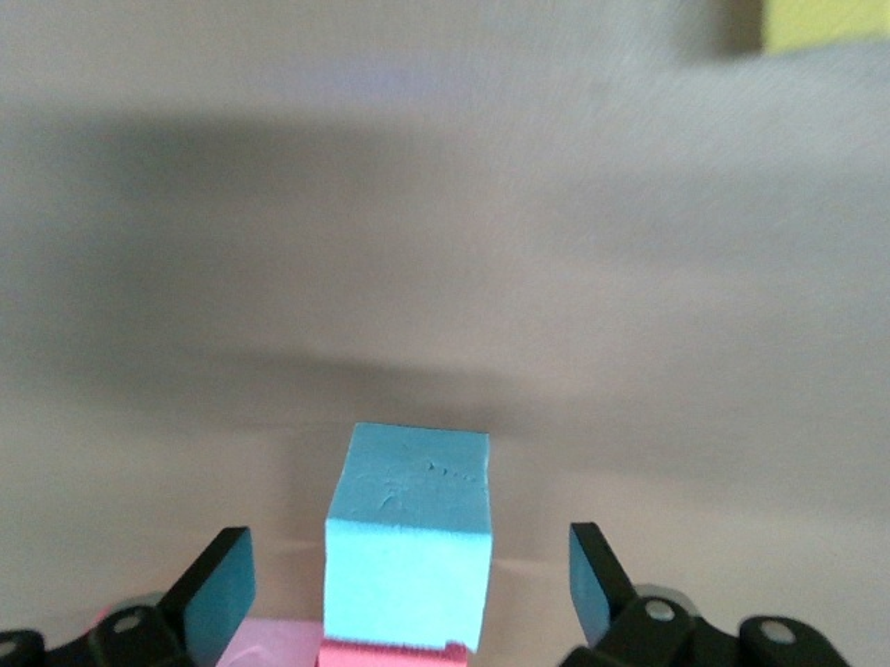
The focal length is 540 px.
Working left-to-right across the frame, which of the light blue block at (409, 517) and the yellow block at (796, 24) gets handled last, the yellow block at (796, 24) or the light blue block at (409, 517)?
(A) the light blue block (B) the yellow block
(B) the yellow block

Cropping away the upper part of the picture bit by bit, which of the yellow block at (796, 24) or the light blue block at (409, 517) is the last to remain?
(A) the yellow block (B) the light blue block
(B) the light blue block

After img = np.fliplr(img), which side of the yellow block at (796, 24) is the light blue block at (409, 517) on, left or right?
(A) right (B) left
(A) right

